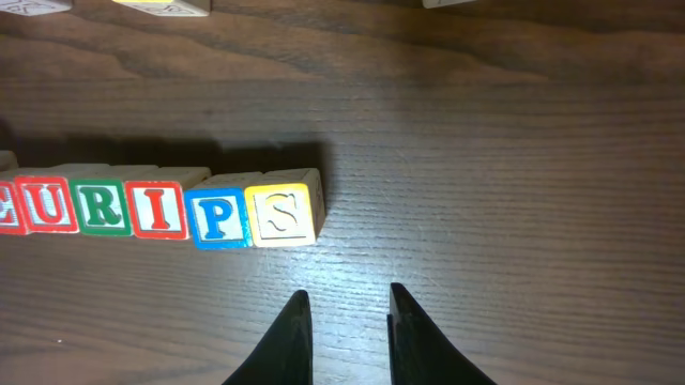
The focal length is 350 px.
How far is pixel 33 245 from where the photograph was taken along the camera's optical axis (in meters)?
0.219

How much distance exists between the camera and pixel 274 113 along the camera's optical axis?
0.176 meters

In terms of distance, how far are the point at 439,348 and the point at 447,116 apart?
0.127 metres

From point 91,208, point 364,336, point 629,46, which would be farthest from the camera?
point 364,336

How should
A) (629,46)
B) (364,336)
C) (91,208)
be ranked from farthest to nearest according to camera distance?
(364,336) > (91,208) > (629,46)

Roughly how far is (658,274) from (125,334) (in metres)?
0.314

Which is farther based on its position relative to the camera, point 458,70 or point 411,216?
point 411,216

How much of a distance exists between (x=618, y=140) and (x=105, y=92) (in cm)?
25.8

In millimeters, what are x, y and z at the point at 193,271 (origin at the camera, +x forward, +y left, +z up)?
(209, 88, -48)

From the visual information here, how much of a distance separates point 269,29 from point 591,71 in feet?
0.486

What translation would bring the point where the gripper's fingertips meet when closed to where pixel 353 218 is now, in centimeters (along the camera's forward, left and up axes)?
(9.2, -0.8, 2.0)

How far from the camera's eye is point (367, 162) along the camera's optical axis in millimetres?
177

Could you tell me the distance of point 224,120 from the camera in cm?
18.0

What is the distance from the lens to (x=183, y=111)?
0.597 feet

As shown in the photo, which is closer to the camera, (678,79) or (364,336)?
(678,79)

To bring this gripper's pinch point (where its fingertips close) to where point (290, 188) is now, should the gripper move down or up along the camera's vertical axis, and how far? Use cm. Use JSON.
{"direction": "up", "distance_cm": 3.6}

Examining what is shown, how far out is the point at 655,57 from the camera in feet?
0.487

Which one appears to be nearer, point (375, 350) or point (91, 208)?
point (91, 208)

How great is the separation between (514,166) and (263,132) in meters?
0.126

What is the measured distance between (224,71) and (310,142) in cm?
5.6

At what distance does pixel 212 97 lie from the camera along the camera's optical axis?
0.178 metres

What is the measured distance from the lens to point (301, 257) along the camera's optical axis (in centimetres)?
19.7

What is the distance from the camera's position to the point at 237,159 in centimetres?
18.5

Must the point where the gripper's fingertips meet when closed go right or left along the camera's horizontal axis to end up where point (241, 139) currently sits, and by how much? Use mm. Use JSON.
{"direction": "left", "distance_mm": 51}

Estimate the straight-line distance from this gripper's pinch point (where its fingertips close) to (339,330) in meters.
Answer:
0.123

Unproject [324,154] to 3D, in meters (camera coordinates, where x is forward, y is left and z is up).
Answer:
(0.179, 0.007, 0.019)

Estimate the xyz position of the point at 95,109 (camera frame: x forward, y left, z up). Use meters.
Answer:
(0.188, 0.133, 0.044)
